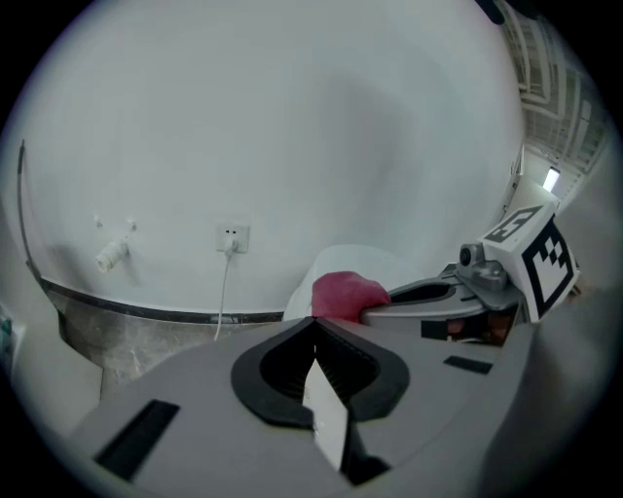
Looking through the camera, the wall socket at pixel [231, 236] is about 337 mm away.
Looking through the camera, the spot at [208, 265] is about 367 mm away.
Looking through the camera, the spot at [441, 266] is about 1007 mm away.
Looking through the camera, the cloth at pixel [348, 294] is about 130 mm away.
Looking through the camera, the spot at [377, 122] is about 279 mm away.
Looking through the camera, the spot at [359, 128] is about 282 mm away.
